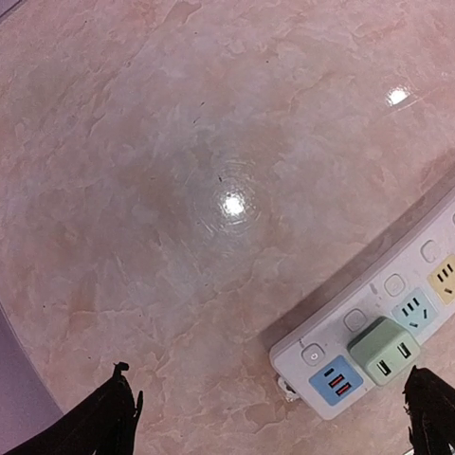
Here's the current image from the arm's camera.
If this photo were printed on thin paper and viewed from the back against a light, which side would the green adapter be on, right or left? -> left
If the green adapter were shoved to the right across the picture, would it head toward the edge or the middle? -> the edge
